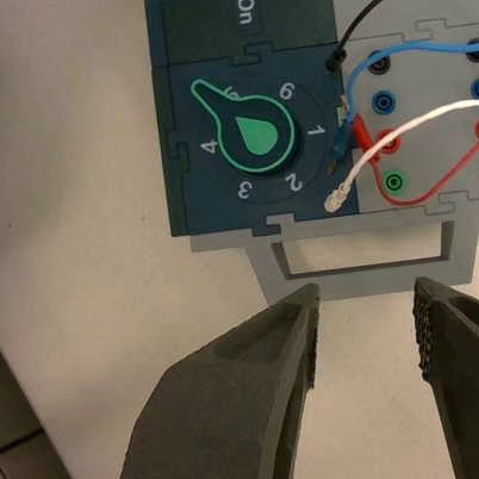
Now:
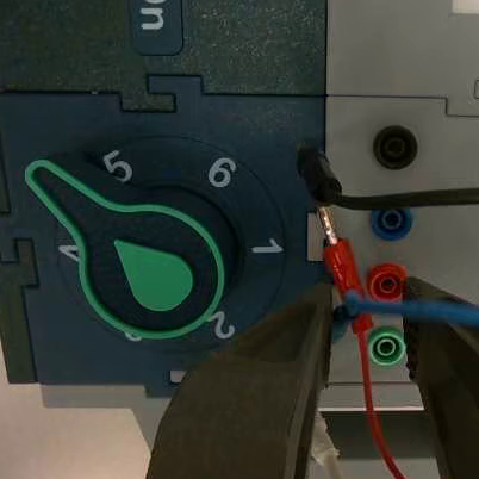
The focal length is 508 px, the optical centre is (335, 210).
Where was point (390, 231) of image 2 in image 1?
[383, 109]
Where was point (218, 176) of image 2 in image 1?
[285, 93]
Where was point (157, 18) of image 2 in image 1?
[248, 17]
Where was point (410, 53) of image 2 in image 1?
[378, 13]
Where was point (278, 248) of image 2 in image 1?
[322, 130]
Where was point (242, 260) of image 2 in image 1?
[302, 139]
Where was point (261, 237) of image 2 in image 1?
[312, 125]
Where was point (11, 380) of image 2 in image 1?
[173, 235]
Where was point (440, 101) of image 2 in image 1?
[399, 35]
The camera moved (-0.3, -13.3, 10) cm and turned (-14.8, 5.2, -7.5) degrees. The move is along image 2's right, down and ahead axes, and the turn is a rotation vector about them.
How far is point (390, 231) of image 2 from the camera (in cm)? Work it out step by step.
Match in image 1: (383, 109)
Lens distortion: small
With the camera's turn undone = (383, 109) rotated by (14.8, -5.2, 7.5) degrees = (362, -32)
Shift in y = -32 - 231 = -263 px
Pixels from centre = -32 - 210 = -242 px
Depth = (focal length * move down - pixels from centre * move ahead) / shift = (508 * (-13.3) - (-242) * 10) / (-263) = (-6756.4 - (-2420)) / (-263) = -4336.4 / (-263) = 16.5 cm
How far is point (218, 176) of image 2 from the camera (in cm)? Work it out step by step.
Match in image 1: (285, 93)
Lens distortion: small
With the camera's turn undone = (285, 93) rotated by (14.8, -5.2, 7.5) degrees = (257, -70)
Shift in y = -70 - 176 = -246 px
Pixels from centre = -70 - 210 = -280 px
Depth = (focal length * move down - pixels from centre * move ahead) / shift = (508 * (-13.3) - (-280) * 10) / (-246) = (-6756.4 - (-2800)) / (-246) = -3956.4 / (-246) = 16.1 cm
